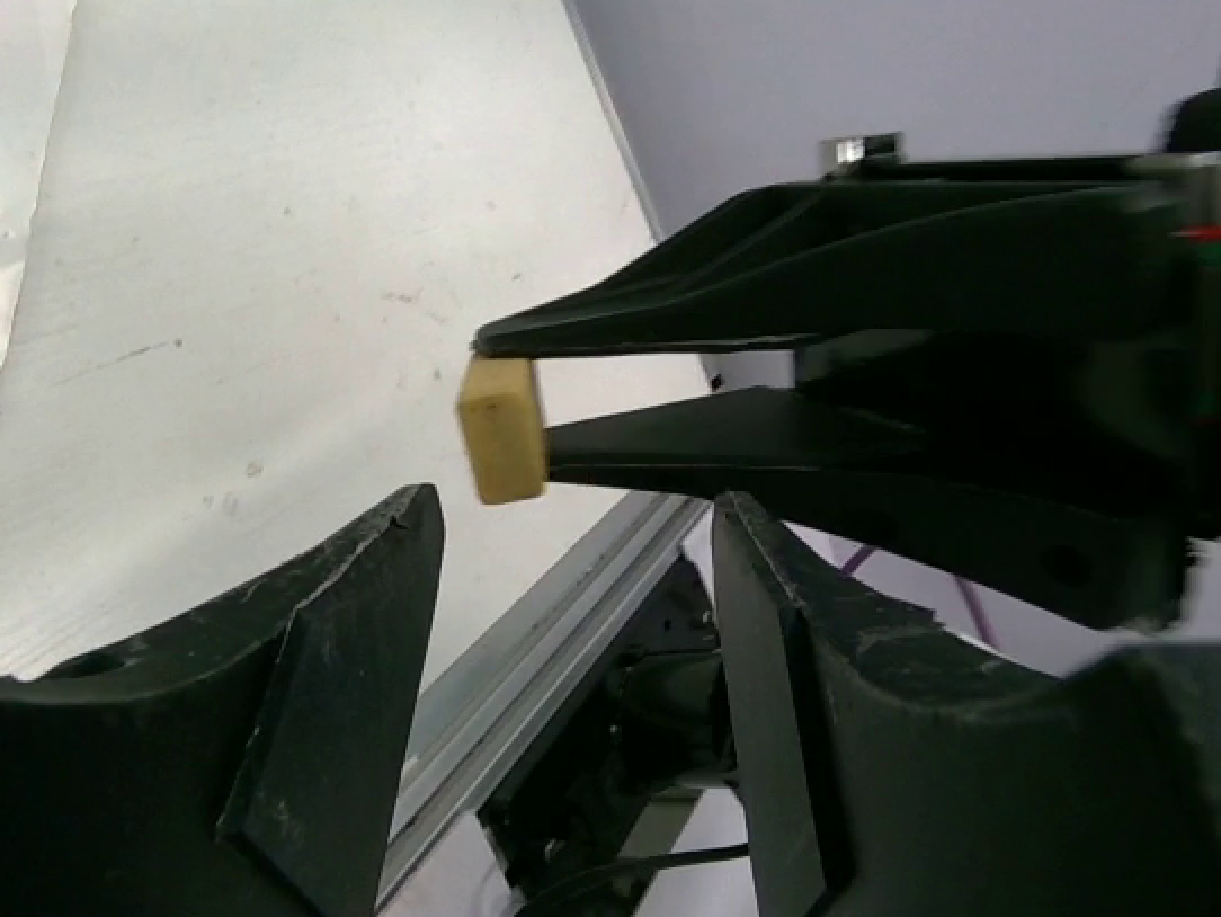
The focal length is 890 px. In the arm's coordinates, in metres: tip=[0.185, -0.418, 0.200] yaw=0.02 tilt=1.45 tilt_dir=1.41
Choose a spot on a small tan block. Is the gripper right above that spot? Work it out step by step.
Small tan block: at (498, 402)
Spot straight below the gripper: (51, 631)
Offset right in the picture ≈ -0.009 m (as if seen from straight overhead; perspective puts the point's pixel right of the landing spot)
Offset up in the picture ≈ 0.019 m
Picture right, in the arm's axes = (cos(yaw), sin(yaw)) = (cos(0.02), sin(0.02)) = (1.000, 0.020)
Picture up, in the arm's axes = (-sin(yaw), cos(yaw)) = (-0.020, 1.000)
Move = offset right · picture right + offset up · picture up = -0.009 · (1.000, 0.020) + 0.019 · (-0.020, 1.000) = (-0.009, 0.019) m
Target = tip + move = (0.185, -0.418) + (-0.009, 0.019) = (0.176, -0.399) m
Distance to move = √((-0.009)² + 0.019²) = 0.021 m
Lined up (within 0.02 m)? 0.021 ≥ 0.02, so no
